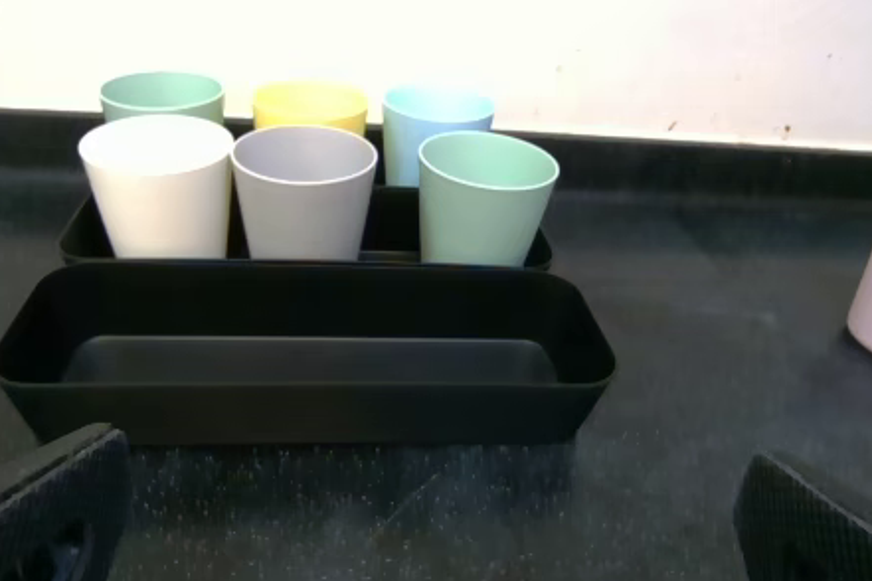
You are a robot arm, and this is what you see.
If you traced a finger across the picture starting from its right side, would it hit the yellow cup at (333, 97) after the green cup at (487, 192)?
yes
With the picture turned half a revolution, where would the gripper lie relative to the yellow cup at (333, 97), left or right?
left
